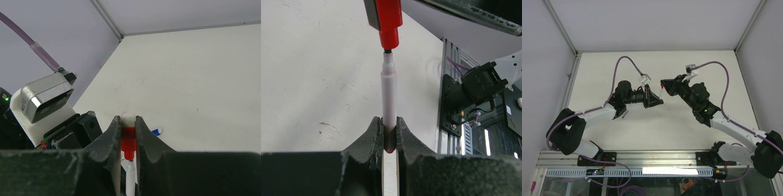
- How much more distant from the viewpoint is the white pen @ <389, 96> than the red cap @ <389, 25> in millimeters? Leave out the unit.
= 24
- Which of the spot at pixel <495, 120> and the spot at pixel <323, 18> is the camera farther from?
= spot at pixel <495, 120>
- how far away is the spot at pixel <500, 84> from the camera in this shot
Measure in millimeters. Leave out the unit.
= 379
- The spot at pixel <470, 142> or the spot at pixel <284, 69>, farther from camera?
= spot at pixel <470, 142>
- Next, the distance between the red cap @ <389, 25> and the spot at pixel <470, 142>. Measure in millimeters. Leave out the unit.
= 474
